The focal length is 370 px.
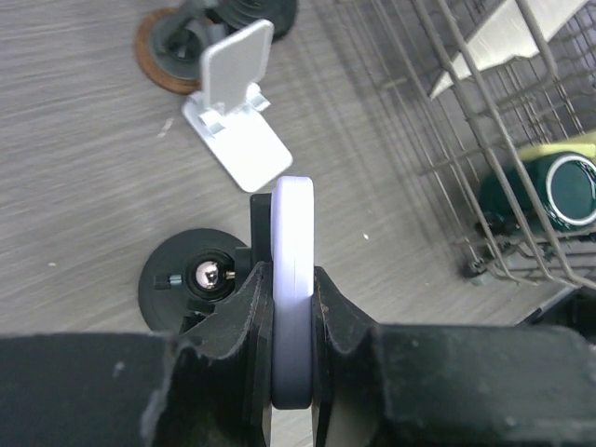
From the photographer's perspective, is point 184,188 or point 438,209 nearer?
point 184,188

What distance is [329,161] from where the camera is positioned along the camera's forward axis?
1.351 ft

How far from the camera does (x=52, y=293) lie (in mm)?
303

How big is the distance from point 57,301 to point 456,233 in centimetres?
43.3

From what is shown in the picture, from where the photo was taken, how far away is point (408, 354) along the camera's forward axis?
3.3 cm

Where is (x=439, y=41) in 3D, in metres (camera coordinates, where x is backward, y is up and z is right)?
(-0.311, 0.158, 0.120)

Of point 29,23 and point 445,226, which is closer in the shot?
point 29,23

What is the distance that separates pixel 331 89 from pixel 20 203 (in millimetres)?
329

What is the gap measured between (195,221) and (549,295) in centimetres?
48.1

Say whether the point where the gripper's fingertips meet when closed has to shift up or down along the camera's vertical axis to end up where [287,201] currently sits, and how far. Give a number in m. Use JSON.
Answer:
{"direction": "up", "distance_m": 0.026}

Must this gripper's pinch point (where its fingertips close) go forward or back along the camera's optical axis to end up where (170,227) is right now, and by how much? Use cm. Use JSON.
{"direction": "forward", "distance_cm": 19.4}

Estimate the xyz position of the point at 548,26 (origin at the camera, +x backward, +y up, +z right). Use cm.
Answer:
(-42.8, 23.6, 29.6)

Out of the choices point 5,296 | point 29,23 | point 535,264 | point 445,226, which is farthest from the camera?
point 445,226

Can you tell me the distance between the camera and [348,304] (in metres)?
0.098

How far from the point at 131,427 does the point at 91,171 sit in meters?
0.350

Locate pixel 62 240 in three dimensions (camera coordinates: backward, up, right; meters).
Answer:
(-0.311, -0.013, -0.203)

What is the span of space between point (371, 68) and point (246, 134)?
0.192 m

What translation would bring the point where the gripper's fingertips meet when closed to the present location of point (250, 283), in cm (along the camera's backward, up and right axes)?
(3.3, 0.0, -1.2)

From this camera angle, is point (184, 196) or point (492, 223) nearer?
point (184, 196)

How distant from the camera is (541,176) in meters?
0.352

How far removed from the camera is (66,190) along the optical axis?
0.317 metres

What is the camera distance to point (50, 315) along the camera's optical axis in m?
0.300

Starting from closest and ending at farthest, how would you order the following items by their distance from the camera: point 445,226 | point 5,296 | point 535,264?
point 5,296 < point 535,264 < point 445,226

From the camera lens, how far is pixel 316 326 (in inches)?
3.45

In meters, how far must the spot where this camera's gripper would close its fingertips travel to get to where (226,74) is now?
0.200

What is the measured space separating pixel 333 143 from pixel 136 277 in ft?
0.817

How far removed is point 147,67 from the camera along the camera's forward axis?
35.1 cm
